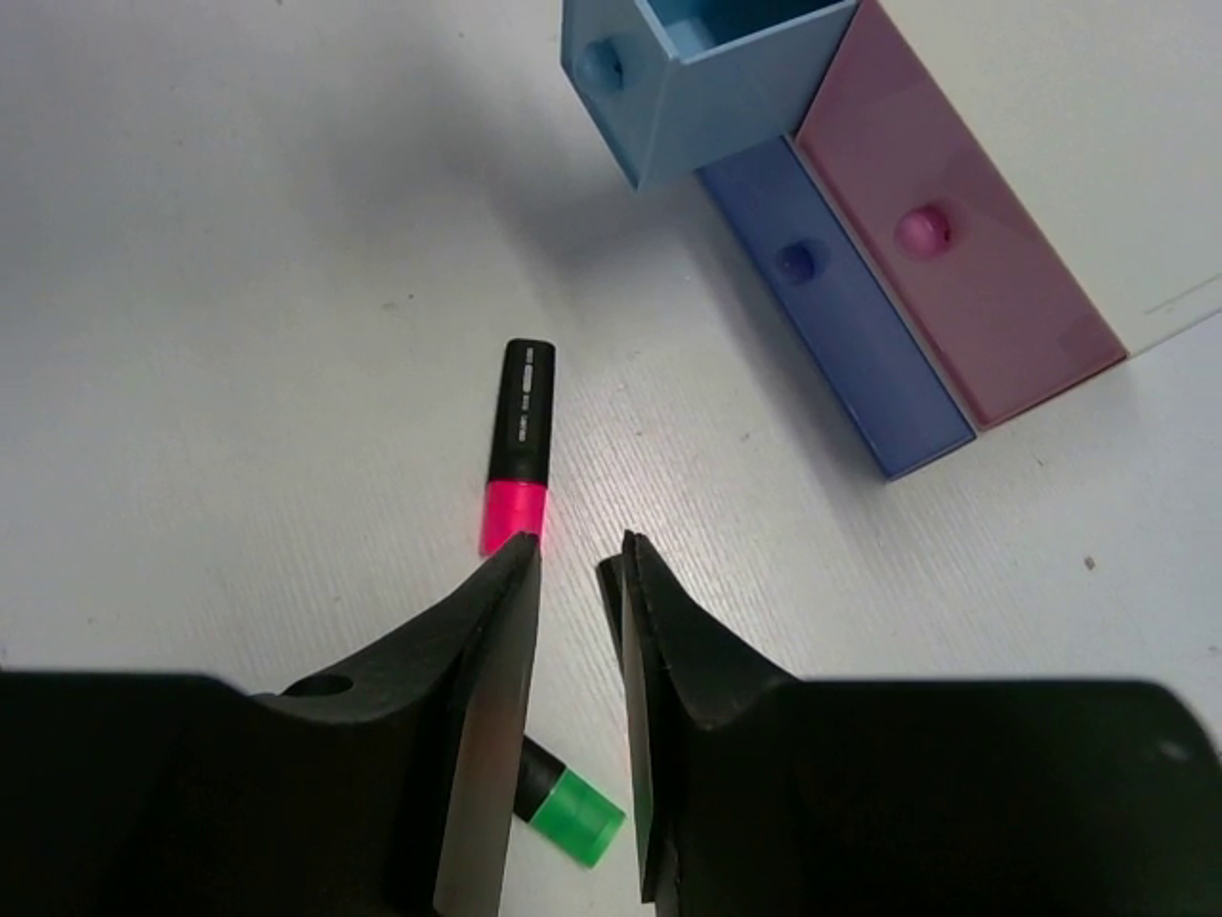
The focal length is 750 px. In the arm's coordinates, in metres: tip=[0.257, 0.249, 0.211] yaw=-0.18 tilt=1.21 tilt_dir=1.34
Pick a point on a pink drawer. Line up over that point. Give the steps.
Pink drawer: pixel (1007, 323)
Going straight down, the gripper lands at: (543, 642)
Offset right in the picture ≈ 0.154 m
Offset up in the picture ≈ 0.100 m
Picture right, in the arm's axes = (cos(yaw), sin(yaw)) = (cos(-0.18), sin(-0.18)) = (0.984, -0.179)
Picture up, in the arm's axes = (-sin(yaw), cos(yaw)) = (0.179, 0.984)
Move = offset right × picture right + offset up × picture up = 0.154 × (0.984, -0.179) + 0.100 × (0.179, 0.984) = (0.169, 0.071) m
Target = tip + move = (0.257, 0.249) + (0.169, 0.071) = (0.426, 0.320) m
Distance to move = √(0.169² + 0.071²) = 0.183 m
Lined up before the move (within 0.02 m)? 0.183 ≥ 0.02, so no
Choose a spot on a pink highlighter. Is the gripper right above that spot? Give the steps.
Pink highlighter: pixel (516, 501)
Going straight down, the gripper lands at: (543, 642)
Offset right in the picture ≈ -0.015 m
Offset up in the picture ≈ 0.059 m
Picture right, in the arm's axes = (cos(yaw), sin(yaw)) = (cos(-0.18), sin(-0.18)) = (0.984, -0.179)
Picture up, in the arm's axes = (-sin(yaw), cos(yaw)) = (0.179, 0.984)
Move = offset right × picture right + offset up × picture up = -0.015 × (0.984, -0.179) + 0.059 × (0.179, 0.984) = (-0.004, 0.061) m
Target = tip + move = (0.257, 0.249) + (-0.004, 0.061) = (0.253, 0.310) m
Distance to move = √((-0.004)² + 0.061²) = 0.061 m
Lined up (within 0.02 m)? 0.061 ≥ 0.02, so no
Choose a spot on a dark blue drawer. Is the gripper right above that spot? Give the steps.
Dark blue drawer: pixel (905, 415)
Going straight down, the gripper lands at: (543, 642)
Offset right in the picture ≈ 0.158 m
Offset up in the picture ≈ 0.098 m
Picture right, in the arm's axes = (cos(yaw), sin(yaw)) = (cos(-0.18), sin(-0.18)) = (0.984, -0.179)
Picture up, in the arm's axes = (-sin(yaw), cos(yaw)) = (0.179, 0.984)
Move = offset right × picture right + offset up × picture up = 0.158 × (0.984, -0.179) + 0.098 × (0.179, 0.984) = (0.173, 0.068) m
Target = tip + move = (0.257, 0.249) + (0.173, 0.068) = (0.430, 0.317) m
Distance to move = √(0.173² + 0.068²) = 0.186 m
Lined up (within 0.02 m)? 0.186 ≥ 0.02, so no
